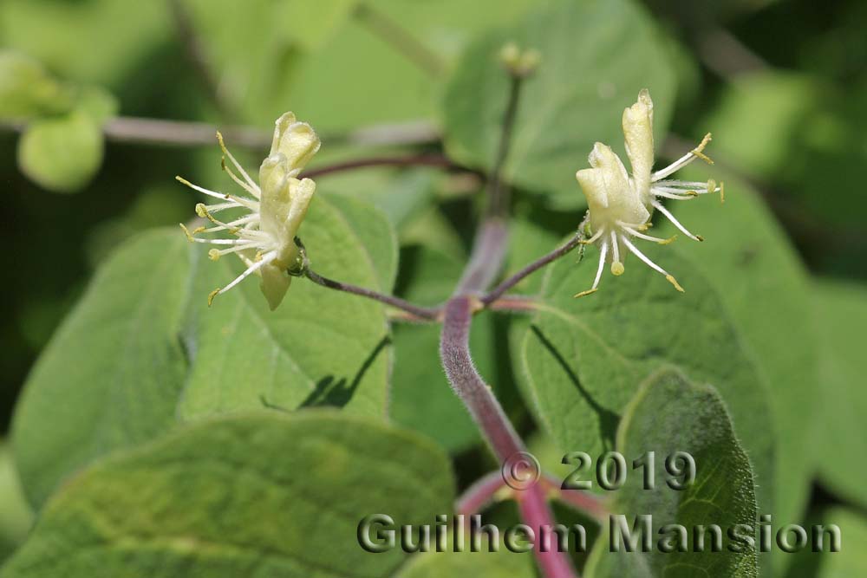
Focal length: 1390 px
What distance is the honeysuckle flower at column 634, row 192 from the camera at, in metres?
About 0.11 m from the camera.
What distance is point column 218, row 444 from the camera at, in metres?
About 0.10 m from the camera.
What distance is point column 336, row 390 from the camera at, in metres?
About 0.12 m from the camera.
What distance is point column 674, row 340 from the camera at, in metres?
About 0.13 m from the camera.
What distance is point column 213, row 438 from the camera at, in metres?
About 0.10 m from the camera.
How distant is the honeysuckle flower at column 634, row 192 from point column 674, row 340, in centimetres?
roughly 2 cm
